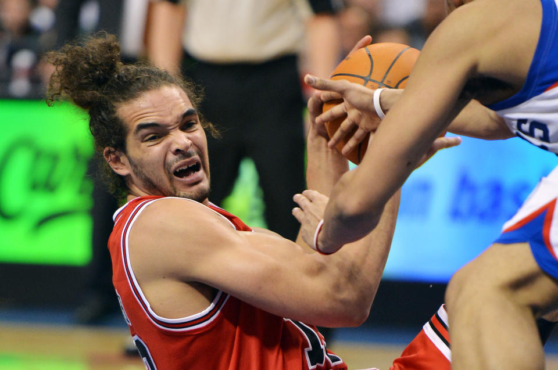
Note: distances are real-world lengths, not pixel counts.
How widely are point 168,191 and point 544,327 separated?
1632 mm

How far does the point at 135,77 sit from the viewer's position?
4.91 metres

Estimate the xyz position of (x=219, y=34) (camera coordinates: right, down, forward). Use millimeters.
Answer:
(-307, -776, 7125)

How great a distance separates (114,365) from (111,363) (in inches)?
2.9

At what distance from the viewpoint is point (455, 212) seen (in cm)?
958

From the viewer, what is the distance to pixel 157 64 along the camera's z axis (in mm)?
7012

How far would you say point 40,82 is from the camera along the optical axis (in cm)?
1199

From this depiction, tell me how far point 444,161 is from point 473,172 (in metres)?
0.24

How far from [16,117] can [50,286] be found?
52.9 inches

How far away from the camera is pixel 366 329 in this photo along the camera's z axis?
9883 mm

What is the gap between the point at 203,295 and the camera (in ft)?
13.6

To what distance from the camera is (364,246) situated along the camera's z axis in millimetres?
4316

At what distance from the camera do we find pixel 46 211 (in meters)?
10.6

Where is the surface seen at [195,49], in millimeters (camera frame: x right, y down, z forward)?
(-439, -716, 7277)

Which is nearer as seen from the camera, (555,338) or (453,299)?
(453,299)

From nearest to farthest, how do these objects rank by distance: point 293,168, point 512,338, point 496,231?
point 512,338 → point 293,168 → point 496,231

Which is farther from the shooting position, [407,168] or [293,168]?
[293,168]

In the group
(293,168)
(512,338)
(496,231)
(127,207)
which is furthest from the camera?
(496,231)

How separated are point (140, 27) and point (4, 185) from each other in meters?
2.53

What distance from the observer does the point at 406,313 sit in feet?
32.5

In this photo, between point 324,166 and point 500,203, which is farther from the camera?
point 500,203

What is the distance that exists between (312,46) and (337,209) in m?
4.03

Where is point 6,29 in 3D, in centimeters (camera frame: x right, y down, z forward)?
(-295, -168, 1492)
